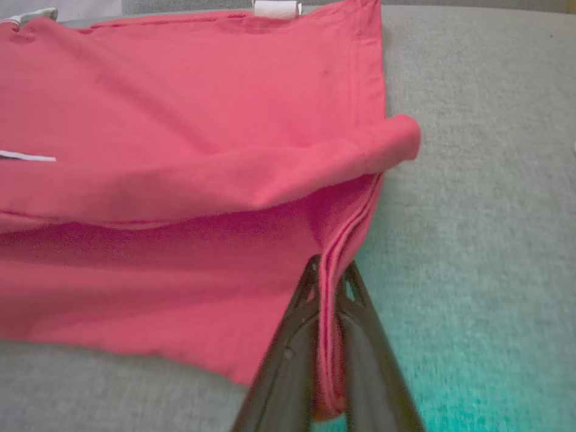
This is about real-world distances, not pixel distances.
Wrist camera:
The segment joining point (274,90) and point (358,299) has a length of 117 mm.
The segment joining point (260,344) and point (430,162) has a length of 97 mm.
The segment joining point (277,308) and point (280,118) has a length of 87 mm.
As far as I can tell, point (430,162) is 121 mm from the camera.
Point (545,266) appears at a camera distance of 92 mm.
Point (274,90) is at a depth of 156 mm.
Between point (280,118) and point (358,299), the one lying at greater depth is point (280,118).
